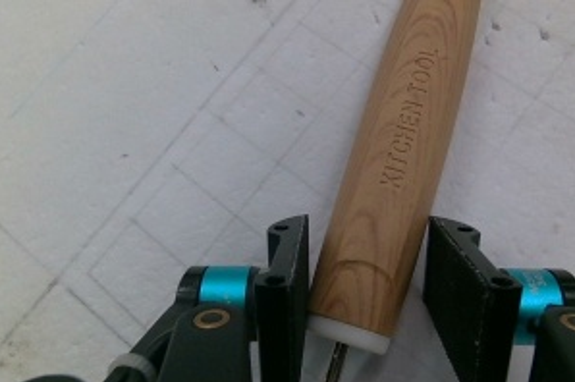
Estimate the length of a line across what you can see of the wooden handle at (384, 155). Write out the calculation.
Actual size ≈ 2.2 cm
Opposite edges: (353, 147), (440, 172)
Size in pixels = √((440 − 353)² + (172 − 147)²) = 91 px
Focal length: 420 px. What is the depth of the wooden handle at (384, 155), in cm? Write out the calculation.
Distance = focal length × actual size / size in pixels = 420 × 2.2 / 91 = 10.2 cm
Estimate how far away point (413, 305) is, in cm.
11.0
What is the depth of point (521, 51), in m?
0.12
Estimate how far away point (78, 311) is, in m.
0.12
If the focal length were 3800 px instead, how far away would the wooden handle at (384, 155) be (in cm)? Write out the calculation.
Distance = focal length × actual size / size in pixels = 3800 × 2.2 / 91 = 91.9 cm
